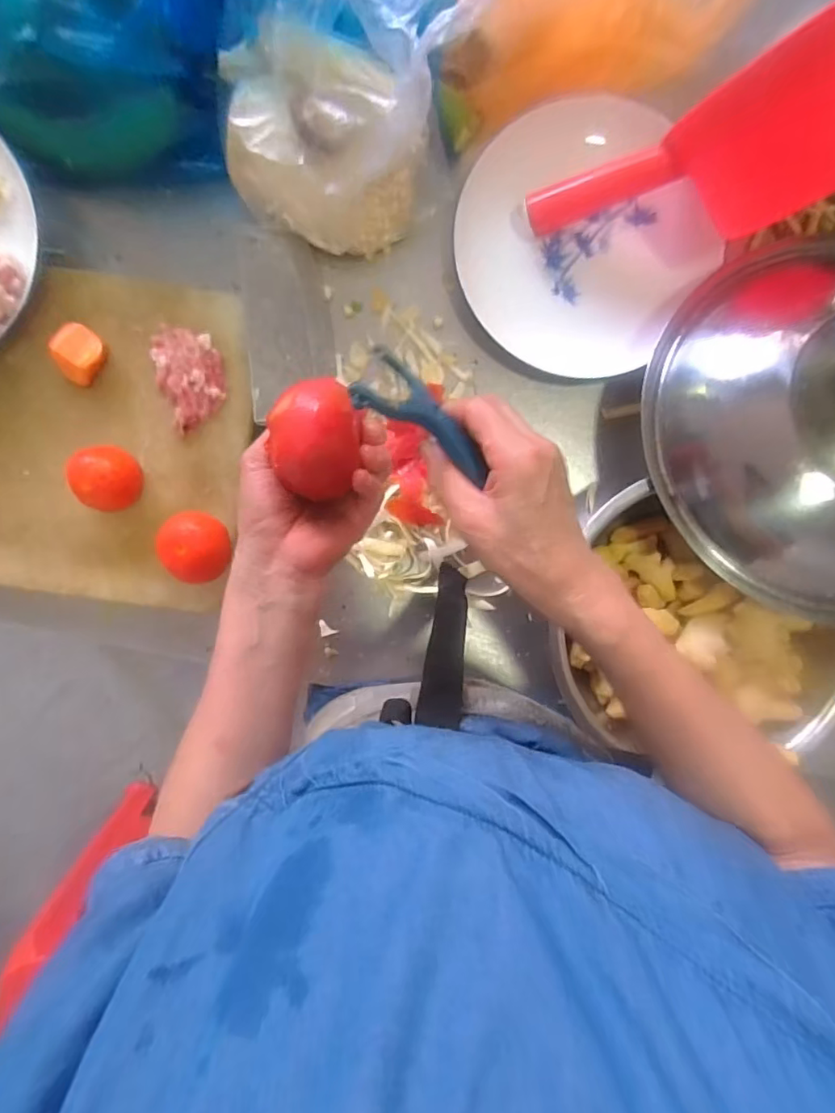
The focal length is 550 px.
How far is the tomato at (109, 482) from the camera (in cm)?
49.2
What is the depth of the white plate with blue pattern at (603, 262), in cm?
50.7
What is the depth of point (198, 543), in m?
0.469
